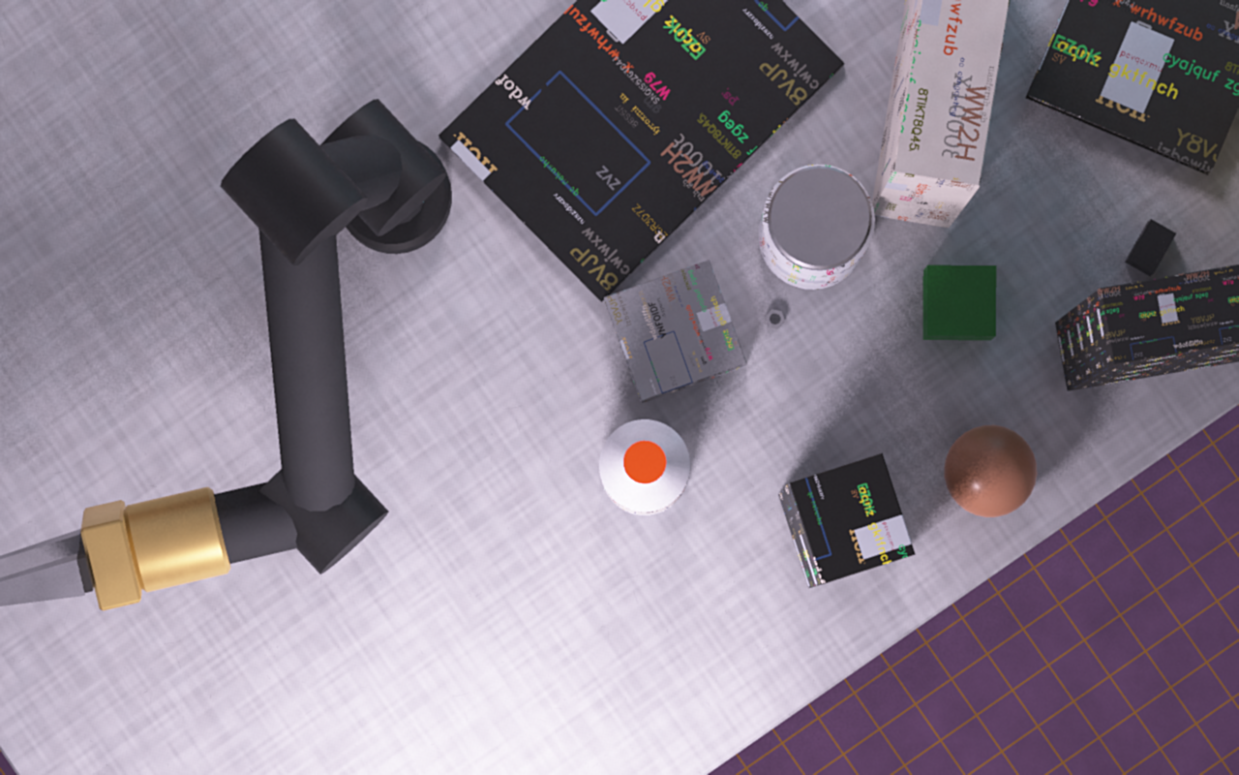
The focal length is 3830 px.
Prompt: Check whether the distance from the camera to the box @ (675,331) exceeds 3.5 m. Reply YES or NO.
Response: NO

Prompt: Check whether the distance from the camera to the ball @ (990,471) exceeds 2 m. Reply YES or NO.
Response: YES

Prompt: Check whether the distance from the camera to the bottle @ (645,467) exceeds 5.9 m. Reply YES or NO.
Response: NO

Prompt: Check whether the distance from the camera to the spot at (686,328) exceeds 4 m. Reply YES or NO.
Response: NO

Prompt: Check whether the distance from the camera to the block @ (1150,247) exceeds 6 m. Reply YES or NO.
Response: NO

